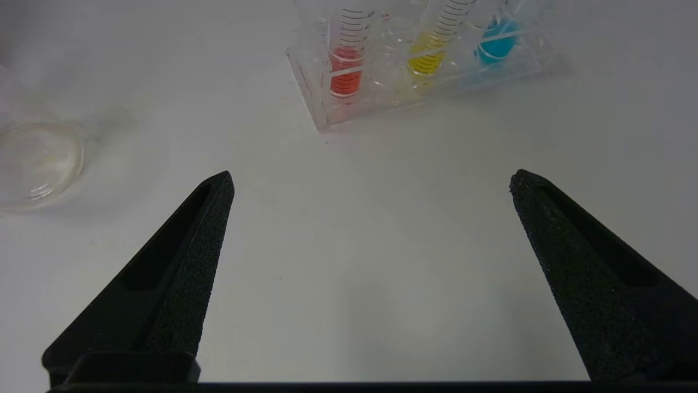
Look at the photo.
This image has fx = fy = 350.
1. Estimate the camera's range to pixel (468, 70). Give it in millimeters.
Approximately 344 millimeters
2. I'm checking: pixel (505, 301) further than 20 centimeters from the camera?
Yep
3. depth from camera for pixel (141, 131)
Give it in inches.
Approximately 11.0 inches
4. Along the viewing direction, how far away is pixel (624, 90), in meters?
Approximately 0.366 meters
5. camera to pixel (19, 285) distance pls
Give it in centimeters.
Approximately 23.0 centimeters
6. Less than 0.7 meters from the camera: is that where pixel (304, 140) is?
Yep
